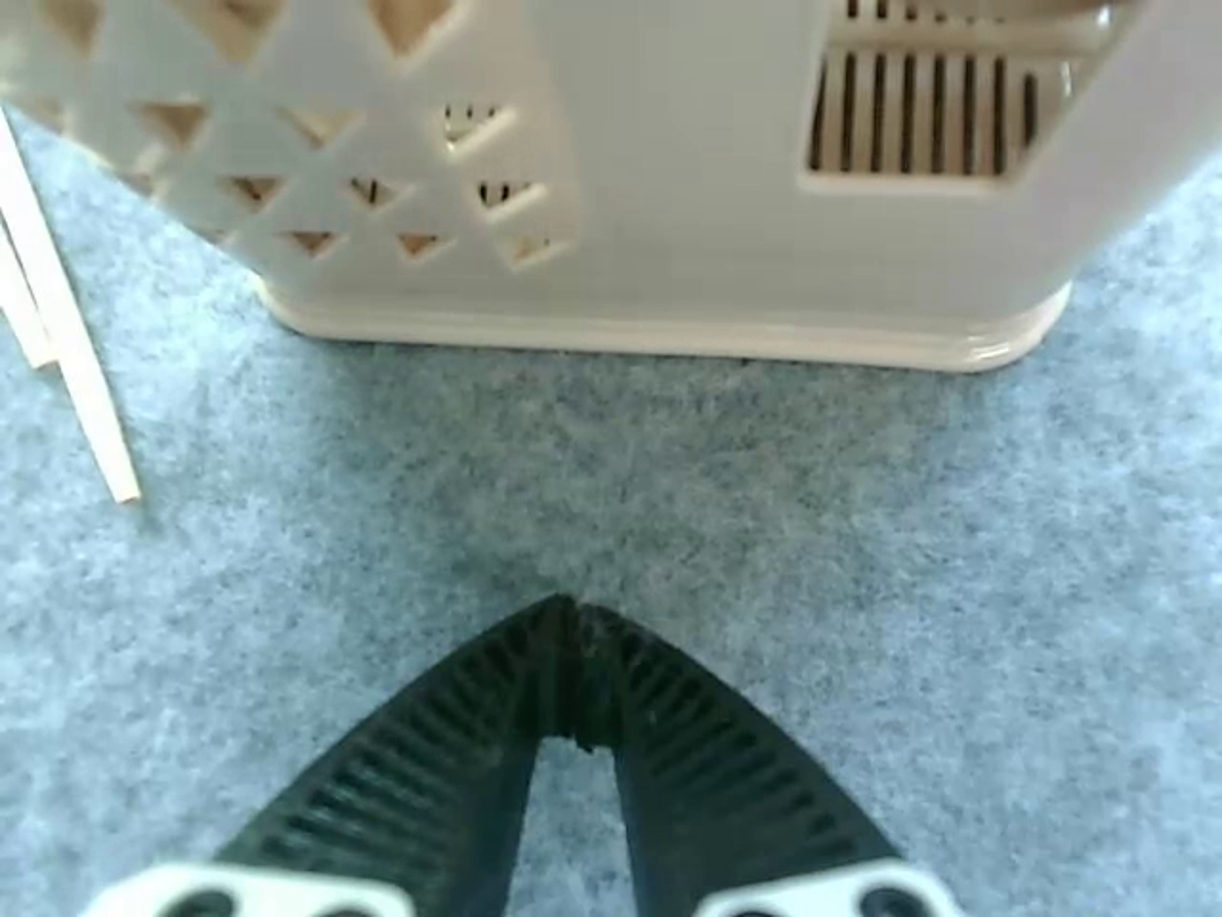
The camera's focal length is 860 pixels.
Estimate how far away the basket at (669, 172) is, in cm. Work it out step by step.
True size ≈ 12.4 cm
Edge pixels: (126, 185), (1175, 185)
Size in the image = 1175 − 126 = 1049 px
Distance from the camera = focal length × true size ÷ size in the image = 860 × 12.4 ÷ 1049 = 10.2 cm
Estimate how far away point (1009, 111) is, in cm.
14.5
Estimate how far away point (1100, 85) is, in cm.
7.4
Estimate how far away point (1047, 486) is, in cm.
14.1
